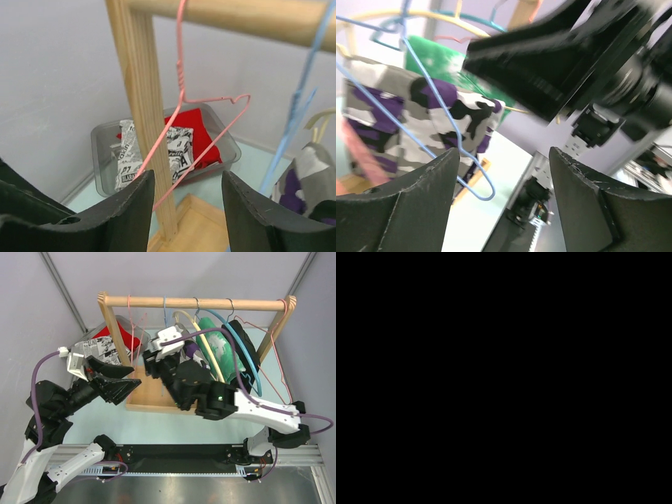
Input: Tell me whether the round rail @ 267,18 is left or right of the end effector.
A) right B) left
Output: A
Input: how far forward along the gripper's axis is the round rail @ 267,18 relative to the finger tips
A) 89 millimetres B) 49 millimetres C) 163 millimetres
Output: A
